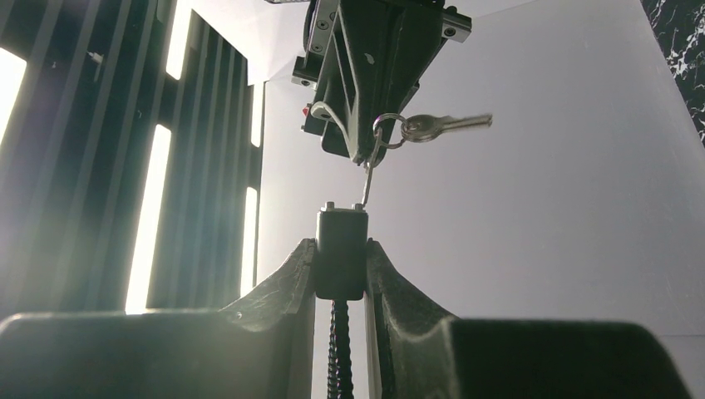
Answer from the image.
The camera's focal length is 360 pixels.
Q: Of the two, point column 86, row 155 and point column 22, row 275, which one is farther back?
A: point column 86, row 155
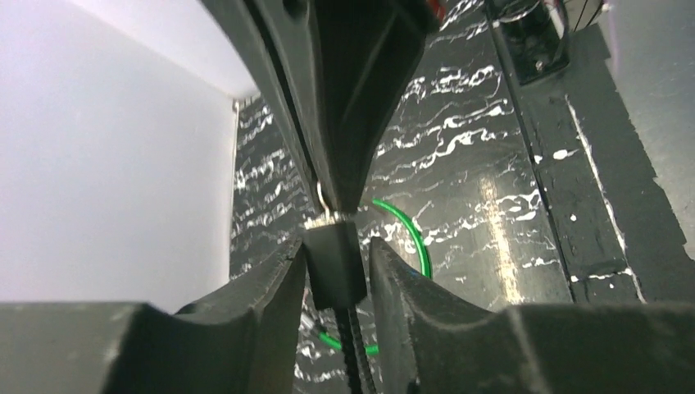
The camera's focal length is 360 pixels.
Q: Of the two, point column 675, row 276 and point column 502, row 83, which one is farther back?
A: point column 502, row 83
